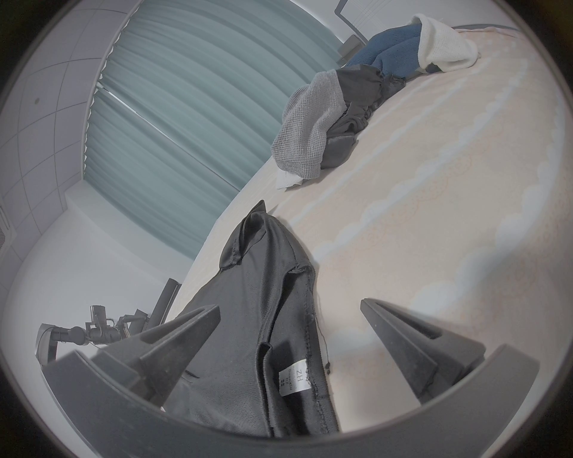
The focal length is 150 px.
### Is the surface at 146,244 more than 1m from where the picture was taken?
Yes.

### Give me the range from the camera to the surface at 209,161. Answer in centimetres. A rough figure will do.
That's 142cm.

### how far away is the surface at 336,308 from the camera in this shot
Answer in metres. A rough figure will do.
The depth is 0.10m.

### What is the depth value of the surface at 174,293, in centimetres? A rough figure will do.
The surface at 174,293 sits about 183cm away.

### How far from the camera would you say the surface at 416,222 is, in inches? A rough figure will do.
Approximately 3in.

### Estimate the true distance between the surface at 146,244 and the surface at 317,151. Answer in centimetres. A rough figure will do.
Estimated: 274cm.

